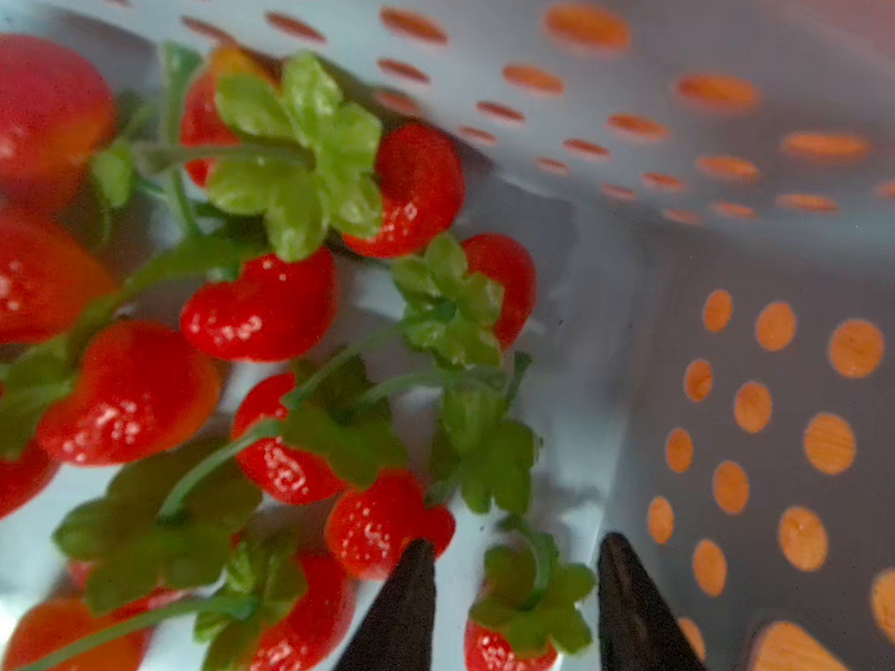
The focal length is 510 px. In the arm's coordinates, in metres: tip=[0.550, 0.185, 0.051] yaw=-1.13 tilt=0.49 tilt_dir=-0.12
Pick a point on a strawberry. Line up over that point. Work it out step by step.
Strawberry: at (503, 662)
Spot straight below the gripper: (503, 521)
Offset right in the image ~ -0.002 m
Offset up in the image ~ -0.027 m
Image right, in the arm's axes = (cos(yaw), sin(yaw)) = (cos(-1.13), sin(-1.13)) = (0.427, -0.904)
Image up, in the arm's axes = (-sin(yaw), cos(yaw)) = (0.904, 0.427)
Move = offset right * image right + offset up * image up = -0.002 * (0.427, -0.904) + (-0.027) * (0.904, 0.427) = (-0.025, -0.010) m
Target = tip + move = (0.550, 0.185) + (-0.025, -0.010) = (0.525, 0.175) m
Distance to move = sqrt((-0.025)**2 + (-0.010)**2) = 0.027 m
Lined up already (within 0.02 m)? 0.027 >= 0.02, so no
